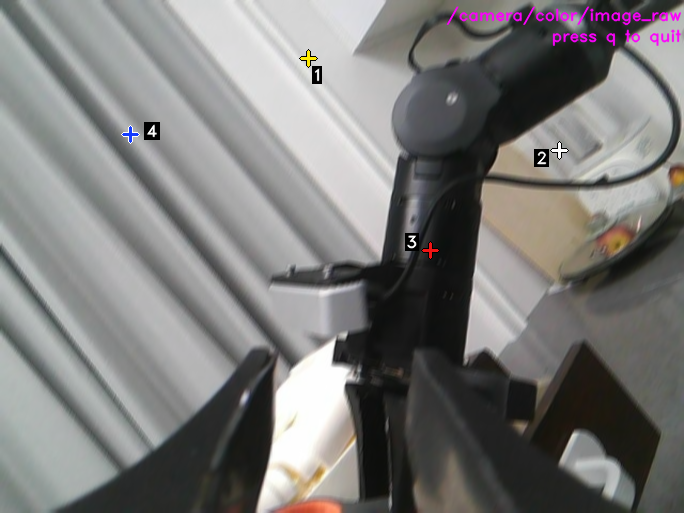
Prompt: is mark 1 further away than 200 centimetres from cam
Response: no

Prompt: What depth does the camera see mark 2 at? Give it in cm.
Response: 141.8 centimetres

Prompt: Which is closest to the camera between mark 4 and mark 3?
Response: mark 3

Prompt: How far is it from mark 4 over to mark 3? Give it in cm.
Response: 83.2 centimetres

